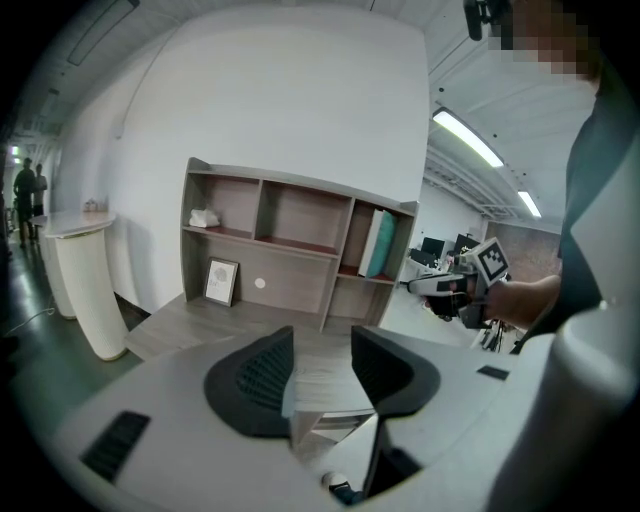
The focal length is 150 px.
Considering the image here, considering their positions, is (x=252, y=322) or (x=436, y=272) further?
(x=436, y=272)

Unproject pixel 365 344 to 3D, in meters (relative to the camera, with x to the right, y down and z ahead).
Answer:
(0.026, 0.053, 0.080)

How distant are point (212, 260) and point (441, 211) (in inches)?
187.08

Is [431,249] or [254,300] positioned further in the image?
[431,249]

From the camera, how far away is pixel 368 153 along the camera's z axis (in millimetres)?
553

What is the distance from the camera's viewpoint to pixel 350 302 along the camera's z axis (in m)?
0.72

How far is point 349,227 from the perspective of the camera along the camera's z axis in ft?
2.06

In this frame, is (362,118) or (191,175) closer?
(191,175)

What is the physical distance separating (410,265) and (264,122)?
400.0cm

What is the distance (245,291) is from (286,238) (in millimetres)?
329

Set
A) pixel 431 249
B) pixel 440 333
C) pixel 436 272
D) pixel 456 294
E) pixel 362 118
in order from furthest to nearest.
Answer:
pixel 431 249 > pixel 436 272 > pixel 440 333 > pixel 362 118 > pixel 456 294

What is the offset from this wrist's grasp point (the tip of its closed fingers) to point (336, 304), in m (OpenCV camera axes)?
(0.065, 0.188, 0.604)

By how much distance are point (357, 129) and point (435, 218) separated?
4.05 meters

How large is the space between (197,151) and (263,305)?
796mm

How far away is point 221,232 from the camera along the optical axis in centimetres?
49.6

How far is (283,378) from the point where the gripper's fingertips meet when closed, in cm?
5.1

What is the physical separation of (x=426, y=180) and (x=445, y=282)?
13.508 feet

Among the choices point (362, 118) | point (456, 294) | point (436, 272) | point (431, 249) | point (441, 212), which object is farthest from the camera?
point (441, 212)

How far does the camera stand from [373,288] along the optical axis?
2.320 feet

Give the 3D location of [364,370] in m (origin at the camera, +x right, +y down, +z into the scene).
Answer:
(0.026, 0.071, 0.078)

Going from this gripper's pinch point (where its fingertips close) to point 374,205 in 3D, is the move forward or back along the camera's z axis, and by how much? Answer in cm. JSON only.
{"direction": "forward", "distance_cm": 40.7}

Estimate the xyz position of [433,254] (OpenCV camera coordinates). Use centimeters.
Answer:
(231.4, -1.6, 269.8)

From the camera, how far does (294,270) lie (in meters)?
0.66

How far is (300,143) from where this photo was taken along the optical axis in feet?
1.73

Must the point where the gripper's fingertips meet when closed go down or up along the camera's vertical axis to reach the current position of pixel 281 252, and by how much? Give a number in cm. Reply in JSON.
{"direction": "up", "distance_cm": 6.5}

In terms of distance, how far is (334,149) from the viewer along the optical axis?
0.54 meters

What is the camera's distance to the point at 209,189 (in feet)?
1.75
